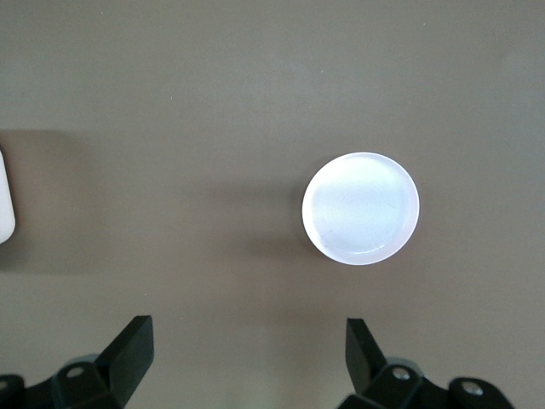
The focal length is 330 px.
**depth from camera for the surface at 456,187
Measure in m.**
0.529

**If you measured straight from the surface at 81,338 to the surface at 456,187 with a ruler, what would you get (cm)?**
73.3

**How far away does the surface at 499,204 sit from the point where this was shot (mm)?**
531

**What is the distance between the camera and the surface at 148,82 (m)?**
0.522

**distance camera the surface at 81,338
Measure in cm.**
63.0

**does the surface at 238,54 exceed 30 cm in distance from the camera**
Yes.

